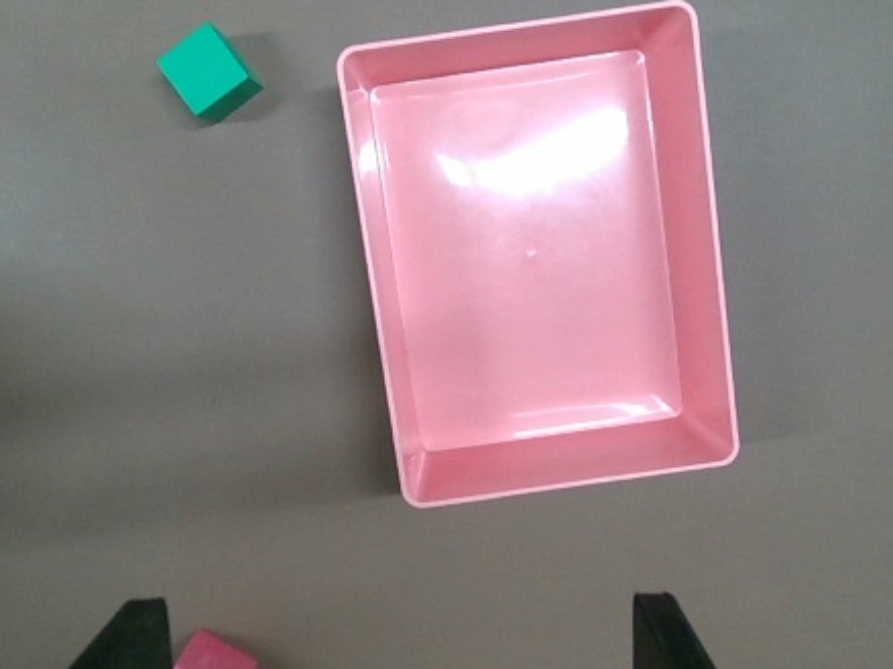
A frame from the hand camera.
* **the pink tray seen at x=391, y=338 ahead of fingertips along the tool axis:** 17 in
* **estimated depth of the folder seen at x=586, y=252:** not visible
